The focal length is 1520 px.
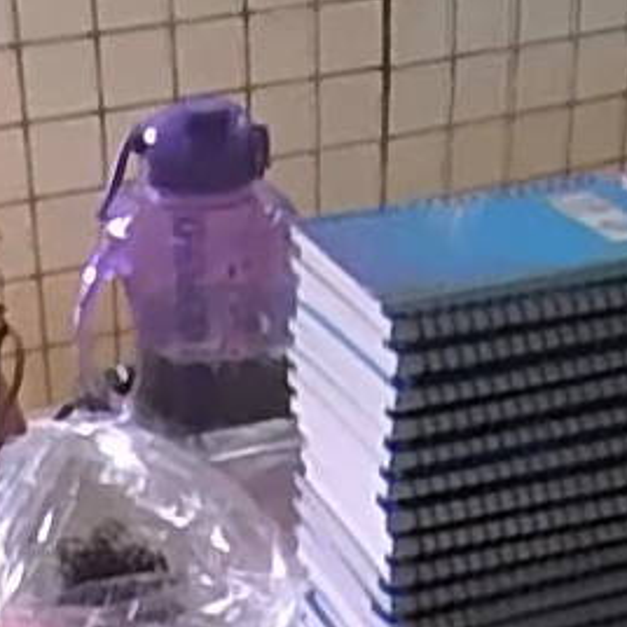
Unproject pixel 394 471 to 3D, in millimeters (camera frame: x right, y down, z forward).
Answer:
(27, 54, 527)

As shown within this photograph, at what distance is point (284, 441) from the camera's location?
2.973 feet

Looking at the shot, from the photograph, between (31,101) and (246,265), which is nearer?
(246,265)

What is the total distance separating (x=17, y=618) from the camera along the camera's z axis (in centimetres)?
70.5

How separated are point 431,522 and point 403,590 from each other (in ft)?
0.088

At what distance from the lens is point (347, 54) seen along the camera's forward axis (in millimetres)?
1114

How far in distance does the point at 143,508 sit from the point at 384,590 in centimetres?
26.3

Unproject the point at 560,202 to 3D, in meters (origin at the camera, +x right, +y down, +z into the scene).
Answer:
(0.092, -0.042, 0.591)

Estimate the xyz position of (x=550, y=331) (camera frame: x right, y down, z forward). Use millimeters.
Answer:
(80, 6, 528)

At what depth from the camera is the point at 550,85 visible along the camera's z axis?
3.962ft

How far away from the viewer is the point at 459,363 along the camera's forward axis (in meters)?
0.518

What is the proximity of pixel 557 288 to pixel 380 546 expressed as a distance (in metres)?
0.108

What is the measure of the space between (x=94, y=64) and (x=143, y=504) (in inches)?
13.92

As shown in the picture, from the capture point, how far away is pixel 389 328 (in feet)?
1.660

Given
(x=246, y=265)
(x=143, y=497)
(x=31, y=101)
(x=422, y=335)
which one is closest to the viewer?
(x=422, y=335)

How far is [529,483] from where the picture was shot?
1.796 ft

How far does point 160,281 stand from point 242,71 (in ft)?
0.701

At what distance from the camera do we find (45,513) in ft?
2.554

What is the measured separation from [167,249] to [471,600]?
41.2 cm

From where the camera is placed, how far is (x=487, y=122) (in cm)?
118.5

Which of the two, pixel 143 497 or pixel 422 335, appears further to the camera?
pixel 143 497

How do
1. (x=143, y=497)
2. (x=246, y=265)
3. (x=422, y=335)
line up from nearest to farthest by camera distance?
(x=422, y=335) < (x=143, y=497) < (x=246, y=265)
